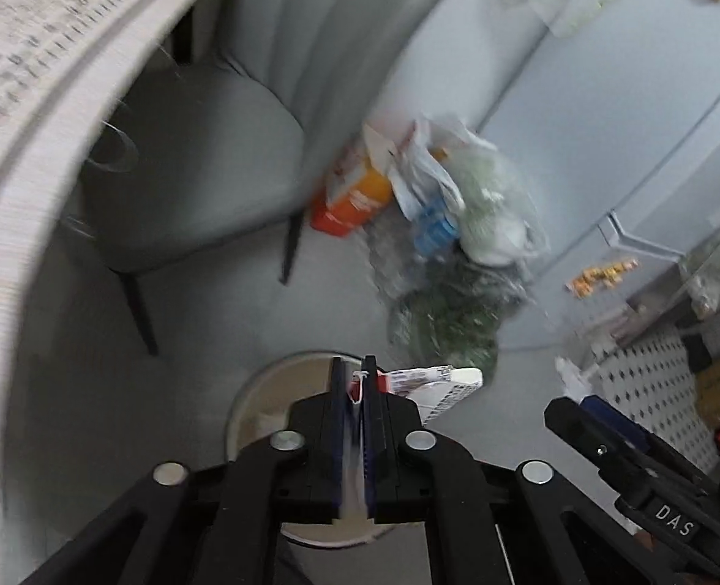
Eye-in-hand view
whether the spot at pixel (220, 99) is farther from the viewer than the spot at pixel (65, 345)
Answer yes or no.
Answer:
no
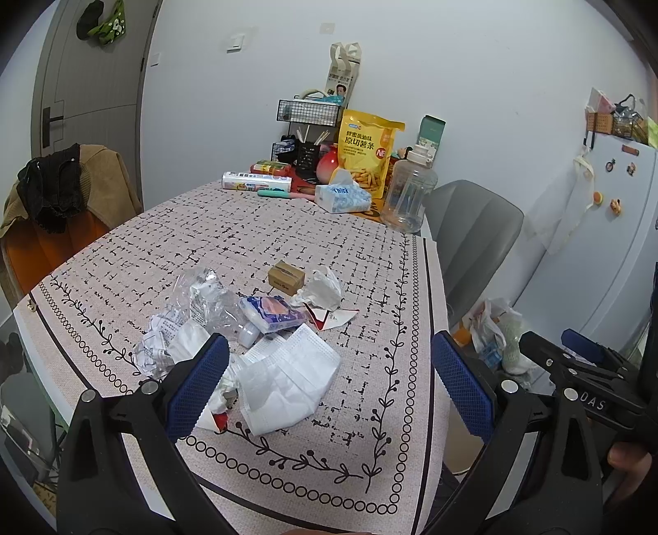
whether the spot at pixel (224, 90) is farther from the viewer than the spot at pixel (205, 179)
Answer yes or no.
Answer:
no
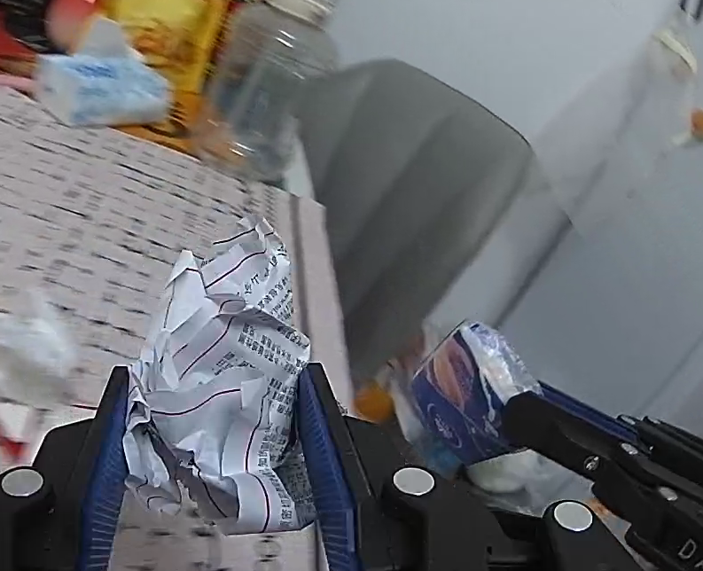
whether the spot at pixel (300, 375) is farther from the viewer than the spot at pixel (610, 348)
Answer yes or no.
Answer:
no
